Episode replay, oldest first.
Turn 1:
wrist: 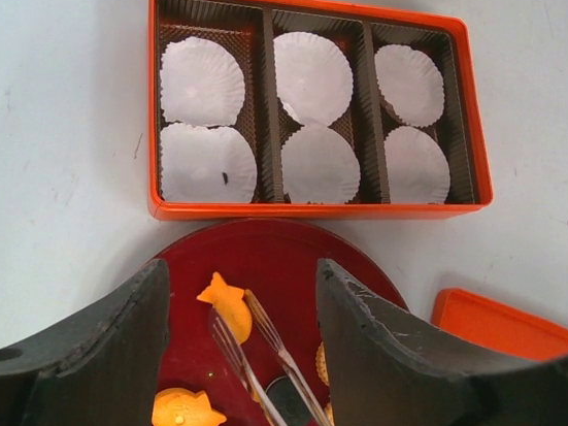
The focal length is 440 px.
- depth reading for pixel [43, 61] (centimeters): 38
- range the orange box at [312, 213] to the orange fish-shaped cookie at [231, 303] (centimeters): 11
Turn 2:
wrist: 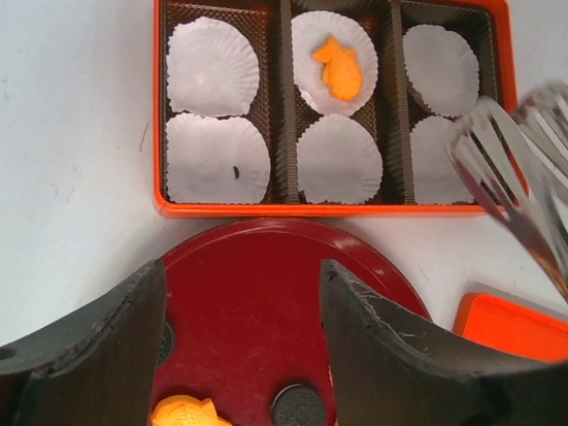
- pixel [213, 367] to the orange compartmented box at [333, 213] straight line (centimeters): 16
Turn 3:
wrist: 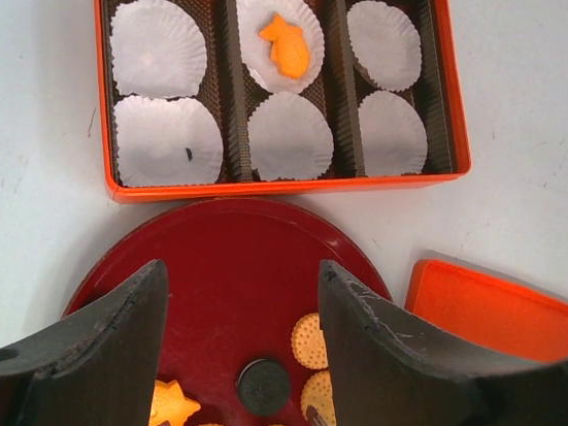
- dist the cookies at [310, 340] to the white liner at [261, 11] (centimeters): 30
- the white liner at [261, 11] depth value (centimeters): 41
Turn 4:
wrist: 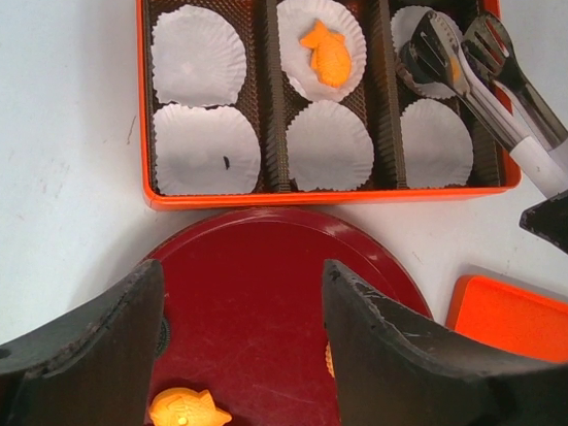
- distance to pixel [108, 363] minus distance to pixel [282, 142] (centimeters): -27
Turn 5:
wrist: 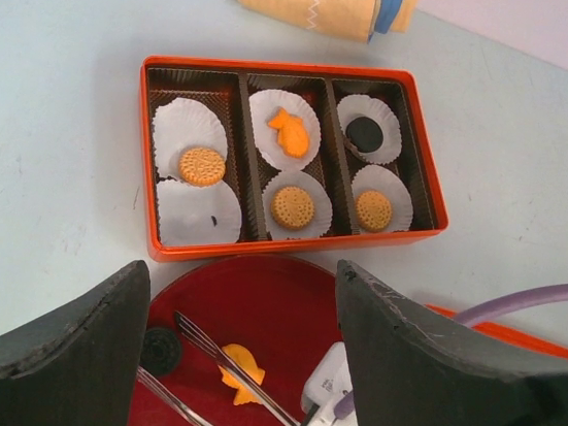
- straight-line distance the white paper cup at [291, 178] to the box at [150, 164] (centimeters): 16
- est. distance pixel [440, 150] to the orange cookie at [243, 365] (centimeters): 38
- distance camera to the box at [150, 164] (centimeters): 40
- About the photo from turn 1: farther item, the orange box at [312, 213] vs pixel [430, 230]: pixel [430, 230]
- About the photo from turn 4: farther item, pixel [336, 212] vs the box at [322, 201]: pixel [336, 212]
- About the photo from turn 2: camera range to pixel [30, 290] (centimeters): 33
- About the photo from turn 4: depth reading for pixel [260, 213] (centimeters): 37
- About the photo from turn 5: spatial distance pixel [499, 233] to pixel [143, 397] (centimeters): 48
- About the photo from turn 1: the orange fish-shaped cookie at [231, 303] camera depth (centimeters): 38
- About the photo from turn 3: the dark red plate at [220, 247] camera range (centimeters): 38
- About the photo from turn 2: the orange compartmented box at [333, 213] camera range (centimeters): 36
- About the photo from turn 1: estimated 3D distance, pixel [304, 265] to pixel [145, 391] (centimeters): 32
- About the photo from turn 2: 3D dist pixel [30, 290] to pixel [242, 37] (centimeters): 27
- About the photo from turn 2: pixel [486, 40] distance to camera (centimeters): 44
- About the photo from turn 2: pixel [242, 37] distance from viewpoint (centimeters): 39
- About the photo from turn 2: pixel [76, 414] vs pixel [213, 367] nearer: pixel [76, 414]
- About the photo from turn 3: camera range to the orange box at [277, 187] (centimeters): 35
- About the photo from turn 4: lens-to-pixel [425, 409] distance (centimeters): 7
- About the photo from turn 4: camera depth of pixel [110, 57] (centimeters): 36
